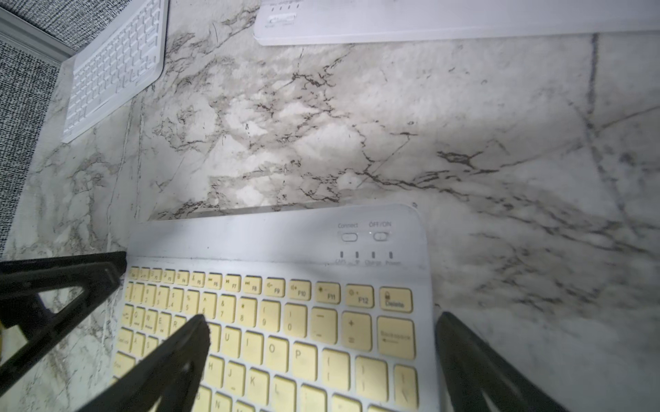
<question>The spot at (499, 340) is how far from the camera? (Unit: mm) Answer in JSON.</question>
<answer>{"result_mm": 84}</answer>
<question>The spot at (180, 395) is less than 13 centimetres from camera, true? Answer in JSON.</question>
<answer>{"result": true}</answer>
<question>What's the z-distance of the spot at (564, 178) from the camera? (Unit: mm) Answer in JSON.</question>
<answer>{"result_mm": 84}</answer>
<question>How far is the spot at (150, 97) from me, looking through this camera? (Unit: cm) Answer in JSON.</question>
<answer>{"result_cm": 24.4}</answer>
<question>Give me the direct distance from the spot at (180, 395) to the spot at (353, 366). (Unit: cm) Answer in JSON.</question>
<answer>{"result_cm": 6.9}</answer>
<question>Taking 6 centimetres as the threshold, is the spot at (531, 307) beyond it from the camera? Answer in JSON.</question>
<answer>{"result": true}</answer>
